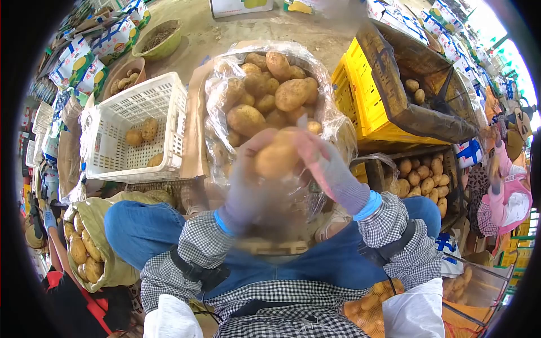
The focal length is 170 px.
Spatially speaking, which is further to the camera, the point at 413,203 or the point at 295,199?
the point at 295,199

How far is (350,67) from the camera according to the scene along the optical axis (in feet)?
1.924

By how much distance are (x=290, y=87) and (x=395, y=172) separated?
490 mm

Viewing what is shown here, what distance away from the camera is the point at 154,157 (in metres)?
0.660

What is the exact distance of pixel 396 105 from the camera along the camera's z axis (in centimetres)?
36.1

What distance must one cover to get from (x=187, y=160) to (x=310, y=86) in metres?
0.468

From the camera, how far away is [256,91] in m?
0.477

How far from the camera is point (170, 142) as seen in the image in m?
0.440

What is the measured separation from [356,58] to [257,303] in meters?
0.876

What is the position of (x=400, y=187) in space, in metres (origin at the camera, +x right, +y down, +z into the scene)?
(0.486, 0.077, 0.579)

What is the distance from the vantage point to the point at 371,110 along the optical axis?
0.507 meters

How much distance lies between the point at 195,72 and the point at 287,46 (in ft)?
1.226

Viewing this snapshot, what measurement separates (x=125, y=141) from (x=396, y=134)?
1.347 meters

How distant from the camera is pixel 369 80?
1.646 ft

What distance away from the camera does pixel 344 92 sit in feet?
2.267

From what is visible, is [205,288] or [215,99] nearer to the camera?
[205,288]

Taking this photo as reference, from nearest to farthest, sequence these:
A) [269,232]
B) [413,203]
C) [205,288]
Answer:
[205,288] < [413,203] < [269,232]

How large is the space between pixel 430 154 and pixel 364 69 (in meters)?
0.639

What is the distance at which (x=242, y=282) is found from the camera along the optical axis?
1.137 feet

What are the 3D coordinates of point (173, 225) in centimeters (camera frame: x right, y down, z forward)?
(-23.0, 12.1, 30.6)

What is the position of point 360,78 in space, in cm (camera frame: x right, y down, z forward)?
(30.8, -34.9, 55.3)

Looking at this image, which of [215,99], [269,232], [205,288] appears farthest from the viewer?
[269,232]
